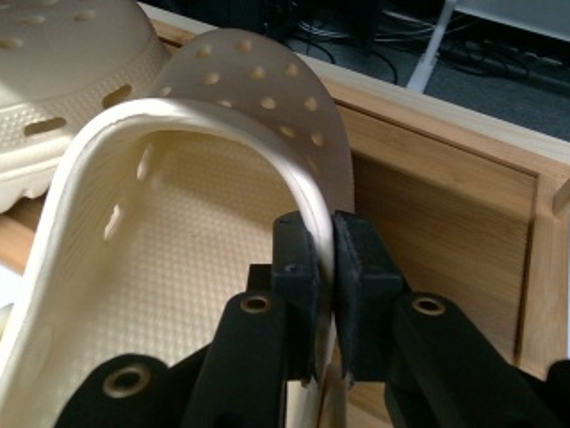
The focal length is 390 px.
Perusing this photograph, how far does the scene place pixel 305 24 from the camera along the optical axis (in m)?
1.79

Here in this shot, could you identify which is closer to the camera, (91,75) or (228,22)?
(91,75)

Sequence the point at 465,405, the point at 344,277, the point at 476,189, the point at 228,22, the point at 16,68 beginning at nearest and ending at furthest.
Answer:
the point at 465,405
the point at 344,277
the point at 16,68
the point at 476,189
the point at 228,22

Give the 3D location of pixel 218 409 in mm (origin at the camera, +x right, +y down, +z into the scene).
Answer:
(-9, 25, 49)

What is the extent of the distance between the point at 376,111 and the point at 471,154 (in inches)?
2.81

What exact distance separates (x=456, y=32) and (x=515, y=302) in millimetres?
2009

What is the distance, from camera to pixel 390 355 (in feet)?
0.25

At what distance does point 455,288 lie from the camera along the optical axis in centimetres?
20.0

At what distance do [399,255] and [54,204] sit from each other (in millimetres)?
164

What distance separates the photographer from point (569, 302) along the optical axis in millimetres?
205

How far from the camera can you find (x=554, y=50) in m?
1.76

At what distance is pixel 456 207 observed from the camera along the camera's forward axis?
23.4 cm

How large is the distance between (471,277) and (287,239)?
15.3cm

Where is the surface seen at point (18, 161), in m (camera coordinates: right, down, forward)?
(-0.121, -0.024, 0.173)

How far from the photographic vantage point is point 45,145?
0.18 meters

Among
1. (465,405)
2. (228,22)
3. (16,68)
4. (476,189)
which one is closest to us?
(465,405)

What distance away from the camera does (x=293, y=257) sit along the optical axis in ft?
0.27

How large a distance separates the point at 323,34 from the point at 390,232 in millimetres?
1787

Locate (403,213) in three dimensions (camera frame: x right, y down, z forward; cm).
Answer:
(6.9, -0.1, 22.8)

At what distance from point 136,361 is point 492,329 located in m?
0.18

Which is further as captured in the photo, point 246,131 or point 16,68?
point 16,68

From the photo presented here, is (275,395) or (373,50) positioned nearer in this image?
(275,395)

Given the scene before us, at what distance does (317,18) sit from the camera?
1799 mm
